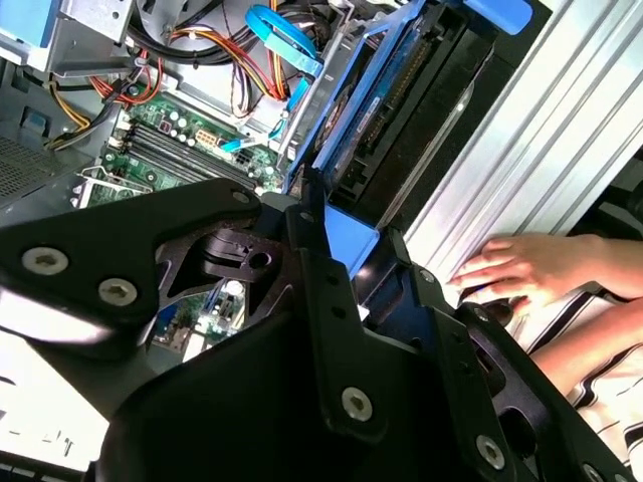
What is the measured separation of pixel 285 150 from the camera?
277mm

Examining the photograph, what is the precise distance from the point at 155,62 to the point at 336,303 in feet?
1.196

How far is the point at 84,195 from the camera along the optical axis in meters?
0.390

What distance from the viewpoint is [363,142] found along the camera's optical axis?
135 mm

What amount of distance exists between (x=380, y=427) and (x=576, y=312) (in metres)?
0.598

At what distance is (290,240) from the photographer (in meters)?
0.104

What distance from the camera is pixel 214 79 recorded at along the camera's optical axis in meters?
0.384

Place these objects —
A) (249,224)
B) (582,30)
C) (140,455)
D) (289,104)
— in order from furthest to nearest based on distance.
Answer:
(582,30) → (289,104) → (249,224) → (140,455)

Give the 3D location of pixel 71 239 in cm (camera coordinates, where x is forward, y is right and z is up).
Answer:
(7.0, -4.4, 0.0)

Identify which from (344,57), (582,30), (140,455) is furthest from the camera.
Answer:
(582,30)

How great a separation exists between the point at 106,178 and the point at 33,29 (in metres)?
0.198

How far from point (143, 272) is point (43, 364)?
0.066 ft

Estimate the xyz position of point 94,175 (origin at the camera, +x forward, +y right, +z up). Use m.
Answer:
(0.400, -0.228, 0.065)

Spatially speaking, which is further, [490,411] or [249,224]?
[249,224]

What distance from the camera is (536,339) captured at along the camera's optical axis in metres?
0.564

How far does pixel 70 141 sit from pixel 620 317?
2.208 ft

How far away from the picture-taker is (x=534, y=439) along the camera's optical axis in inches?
3.60

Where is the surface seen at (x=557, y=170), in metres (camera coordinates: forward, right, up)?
(0.452, 0.272, 0.079)

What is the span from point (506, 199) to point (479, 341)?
39.8cm

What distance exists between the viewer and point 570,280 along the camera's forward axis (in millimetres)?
450

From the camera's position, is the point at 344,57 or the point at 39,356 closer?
the point at 39,356

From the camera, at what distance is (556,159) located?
1.463 ft
